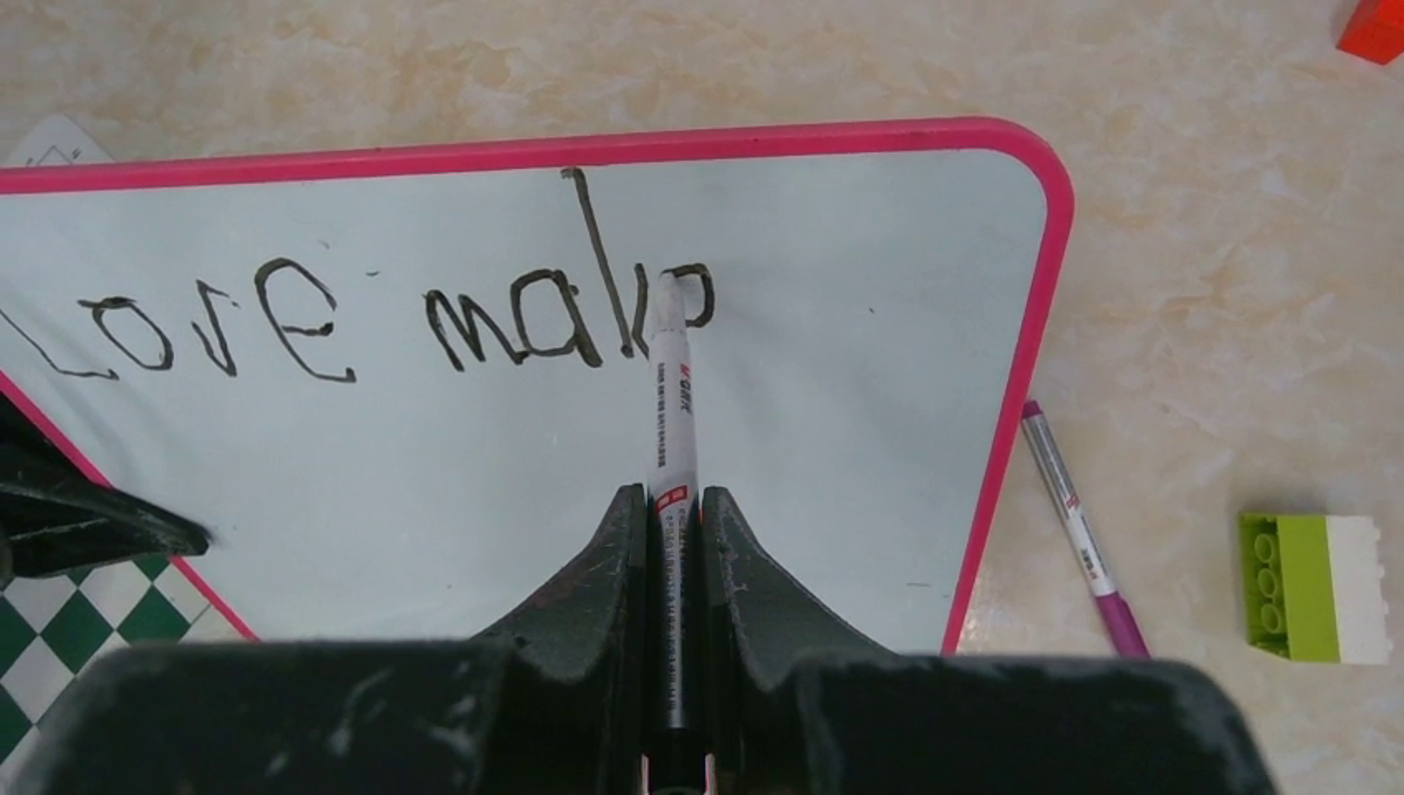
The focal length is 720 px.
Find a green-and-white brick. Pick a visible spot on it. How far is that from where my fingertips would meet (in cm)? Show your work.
Where the fingertips would meet: at (683, 501), depth ≈ 14.9 cm
Green-and-white brick: at (1308, 555), depth ≈ 31.2 cm
Ahead = object depth − fingertip depth = 31.2 − 14.9 = 16.3 cm
Right of the fingertips ≈ 27.1 cm
Down from the fingertips ≈ 4.7 cm
Total distance = √(ahead² + right² + down²) = √(16.3² + 27.1² + 4.7²) = 32.0 cm
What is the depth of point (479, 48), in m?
0.433
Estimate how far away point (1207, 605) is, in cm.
34.3
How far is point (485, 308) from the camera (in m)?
0.218
